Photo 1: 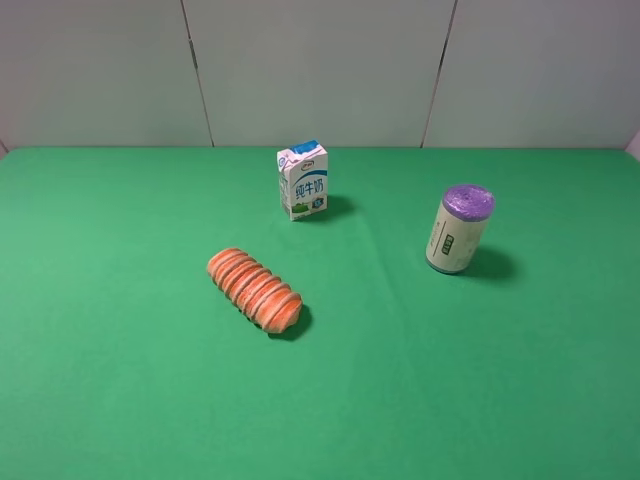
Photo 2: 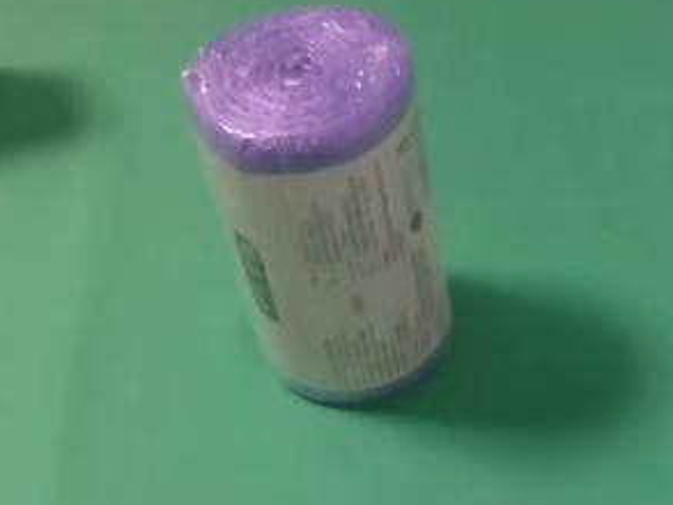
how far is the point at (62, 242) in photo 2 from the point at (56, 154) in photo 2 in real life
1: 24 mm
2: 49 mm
2: 49 mm
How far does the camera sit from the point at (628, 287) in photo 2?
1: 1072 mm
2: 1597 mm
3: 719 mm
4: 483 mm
4: 483 mm
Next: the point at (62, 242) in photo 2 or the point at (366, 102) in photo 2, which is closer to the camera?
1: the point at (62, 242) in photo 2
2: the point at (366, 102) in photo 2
2: the point at (366, 102) in photo 2
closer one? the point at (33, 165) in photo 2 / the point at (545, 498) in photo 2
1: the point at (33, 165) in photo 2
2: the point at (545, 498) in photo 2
2: the point at (545, 498) in photo 2
